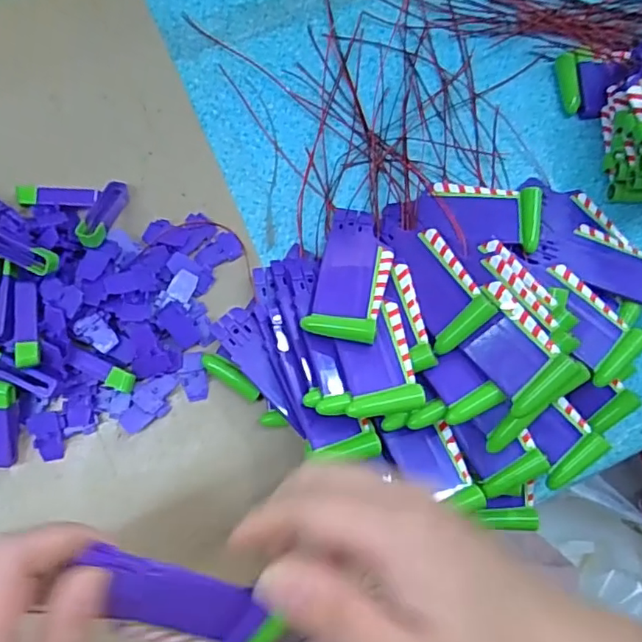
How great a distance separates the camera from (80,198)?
31.6 centimetres

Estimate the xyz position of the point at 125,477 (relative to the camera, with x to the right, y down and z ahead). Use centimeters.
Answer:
(-10.8, 8.6, 30.7)

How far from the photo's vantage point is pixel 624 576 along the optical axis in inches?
26.90

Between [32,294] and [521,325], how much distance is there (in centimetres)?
25.1

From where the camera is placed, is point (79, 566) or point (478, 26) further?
point (478, 26)

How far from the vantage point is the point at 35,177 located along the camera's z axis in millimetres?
318

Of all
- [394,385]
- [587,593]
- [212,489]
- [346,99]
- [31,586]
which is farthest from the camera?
[587,593]

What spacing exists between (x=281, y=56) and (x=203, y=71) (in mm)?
49

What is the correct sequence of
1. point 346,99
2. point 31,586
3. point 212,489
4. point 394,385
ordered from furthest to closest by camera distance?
point 346,99 > point 212,489 > point 394,385 > point 31,586

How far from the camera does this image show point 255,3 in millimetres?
350

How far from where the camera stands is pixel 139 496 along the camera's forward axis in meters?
0.307

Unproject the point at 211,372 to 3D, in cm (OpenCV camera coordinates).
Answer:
(-6.2, 2.9, 31.6)

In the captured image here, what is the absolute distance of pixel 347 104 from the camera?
34.4cm

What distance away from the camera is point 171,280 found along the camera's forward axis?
31.4cm

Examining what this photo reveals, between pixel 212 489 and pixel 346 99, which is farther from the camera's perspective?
pixel 346 99

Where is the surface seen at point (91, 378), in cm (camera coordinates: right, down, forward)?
(-12.6, 3.2, 30.7)

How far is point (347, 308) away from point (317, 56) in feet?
0.556

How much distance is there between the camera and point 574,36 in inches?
13.80

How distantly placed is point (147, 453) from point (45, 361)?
0.073m

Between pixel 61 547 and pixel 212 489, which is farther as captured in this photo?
pixel 212 489

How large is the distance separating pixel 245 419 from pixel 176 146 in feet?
0.548

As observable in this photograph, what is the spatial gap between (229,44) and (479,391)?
0.256 meters

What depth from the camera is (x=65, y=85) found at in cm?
33.2
